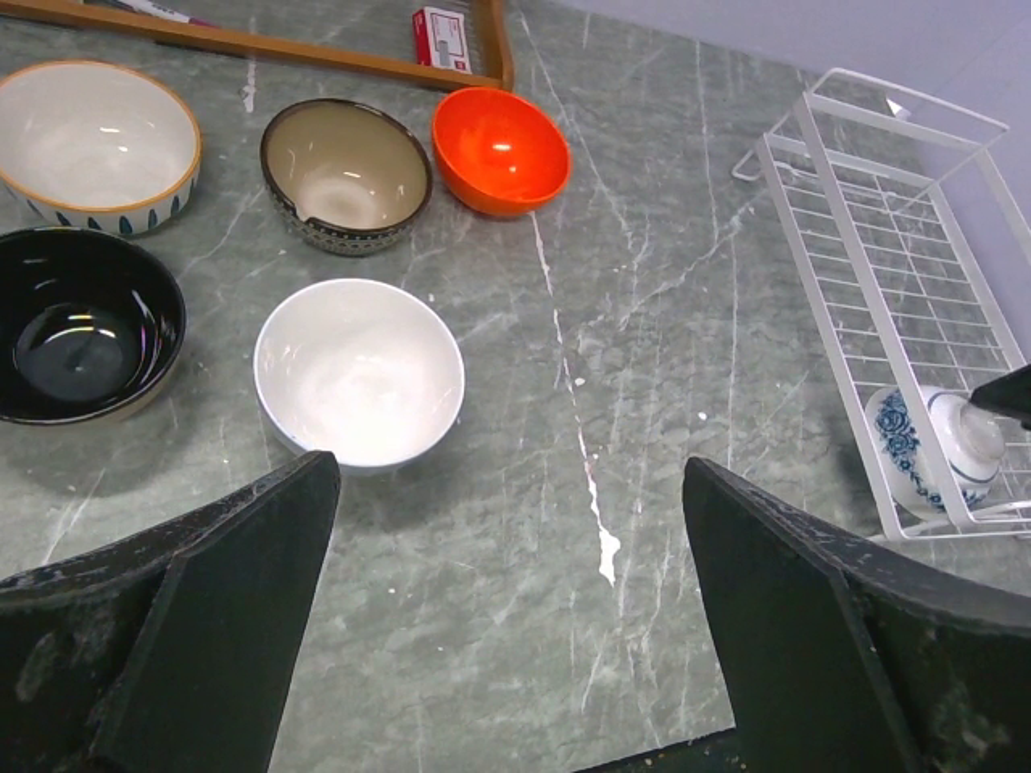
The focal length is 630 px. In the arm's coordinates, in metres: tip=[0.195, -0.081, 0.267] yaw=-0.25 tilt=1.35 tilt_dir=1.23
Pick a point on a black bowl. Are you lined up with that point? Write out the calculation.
Black bowl: at (91, 306)
Spot straight below the gripper: (349, 605)
Gap right in the image ≈ -0.168 m
Gap up in the image ≈ 0.149 m
Image right, in the arm's axes = (cos(yaw), sin(yaw)) = (cos(-0.25), sin(-0.25)) = (0.969, -0.247)
Image up, in the arm's axes = (-sin(yaw), cos(yaw)) = (0.247, 0.969)
Move = gap right · image right + gap up · image up = -0.168 · (0.969, -0.247) + 0.149 · (0.247, 0.969) = (-0.126, 0.186) m
Goal = tip + move = (0.195, -0.081) + (-0.126, 0.186) = (0.069, 0.105) m
Length of the move = √((-0.126)² + 0.186²) = 0.225 m
Lined up (within 0.02 m)? 0.225 ≥ 0.02, so no
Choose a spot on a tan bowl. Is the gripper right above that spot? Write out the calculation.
Tan bowl: at (345, 169)
Spot straight below the gripper: (349, 605)
Gap right in the image ≈ -0.045 m
Gap up in the image ≈ 0.298 m
Image right, in the arm's axes = (cos(yaw), sin(yaw)) = (cos(-0.25), sin(-0.25)) = (0.969, -0.247)
Image up, in the arm's axes = (-sin(yaw), cos(yaw)) = (0.247, 0.969)
Move = gap right · image right + gap up · image up = -0.045 · (0.969, -0.247) + 0.298 · (0.247, 0.969) = (0.030, 0.300) m
Goal = tip + move = (0.195, -0.081) + (0.030, 0.300) = (0.225, 0.219) m
Length of the move = √(0.030² + 0.300²) = 0.301 m
Lined up (within 0.02 m)? 0.301 ≥ 0.02, so no
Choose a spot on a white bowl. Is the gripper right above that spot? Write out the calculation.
White bowl: at (360, 374)
Spot straight below the gripper: (349, 605)
Gap right in the image ≈ -0.013 m
Gap up in the image ≈ 0.141 m
Image right, in the arm's axes = (cos(yaw), sin(yaw)) = (cos(-0.25), sin(-0.25)) = (0.969, -0.247)
Image up, in the arm's axes = (-sin(yaw), cos(yaw)) = (0.247, 0.969)
Move = gap right · image right + gap up · image up = -0.013 · (0.969, -0.247) + 0.141 · (0.247, 0.969) = (0.022, 0.140) m
Goal = tip + move = (0.195, -0.081) + (0.022, 0.140) = (0.217, 0.059) m
Length of the move = √(0.022² + 0.140²) = 0.142 m
Lined up (within 0.02 m)? 0.142 ≥ 0.02, so no
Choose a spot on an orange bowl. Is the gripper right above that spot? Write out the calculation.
Orange bowl: at (503, 153)
Spot straight below the gripper: (349, 605)
Gap right in the image ≈ 0.076 m
Gap up in the image ≈ 0.359 m
Image right, in the arm's axes = (cos(yaw), sin(yaw)) = (cos(-0.25), sin(-0.25)) = (0.969, -0.247)
Image up, in the arm's axes = (-sin(yaw), cos(yaw)) = (0.247, 0.969)
Move = gap right · image right + gap up · image up = 0.076 · (0.969, -0.247) + 0.359 · (0.247, 0.969) = (0.162, 0.329) m
Goal = tip + move = (0.195, -0.081) + (0.162, 0.329) = (0.357, 0.248) m
Length of the move = √(0.162² + 0.329²) = 0.367 m
Lined up (within 0.02 m)? 0.367 ≥ 0.02, so no
